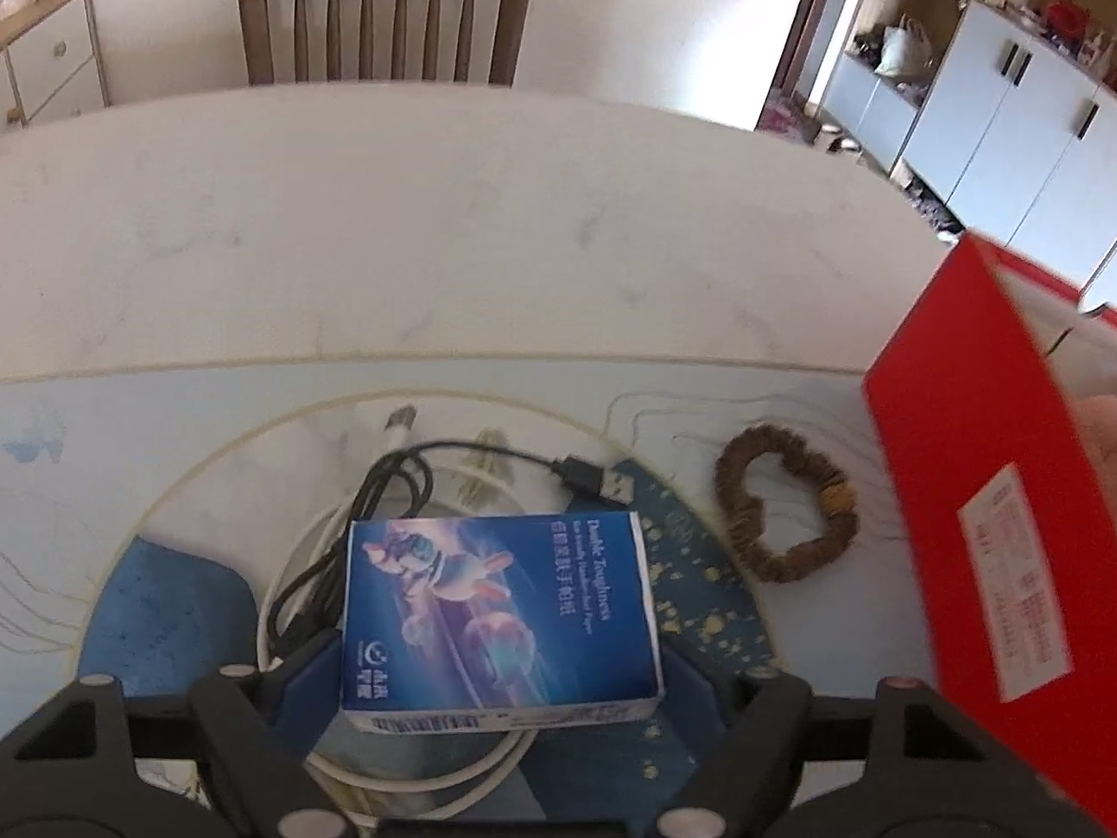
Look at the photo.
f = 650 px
Query: Would taping a card over the right half of the image leave the red shoebox mostly uncovered?
Result: no
Query: Cropping steadily from the right border, which object starts losing pixels first: the blue tissue pack or the red shoebox?
Result: the red shoebox
